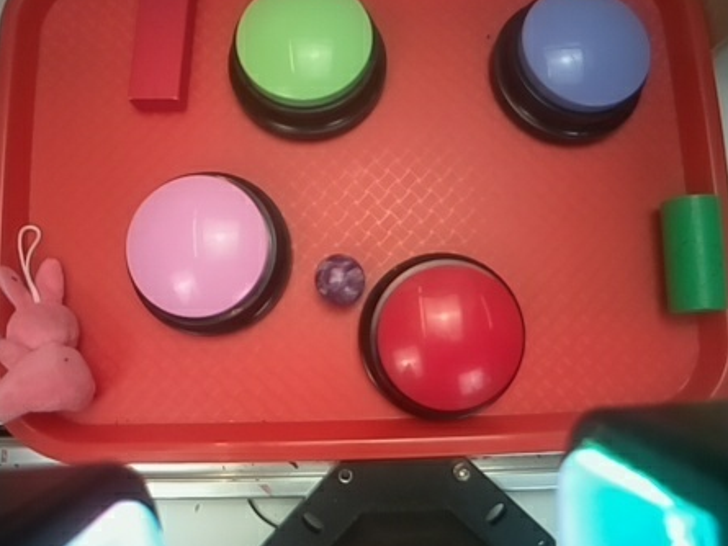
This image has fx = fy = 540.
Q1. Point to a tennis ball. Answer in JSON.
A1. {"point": null}

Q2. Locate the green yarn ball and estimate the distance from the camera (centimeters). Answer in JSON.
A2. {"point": null, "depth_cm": null}

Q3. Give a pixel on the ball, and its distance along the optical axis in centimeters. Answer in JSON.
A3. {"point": [339, 280], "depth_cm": 26.9}

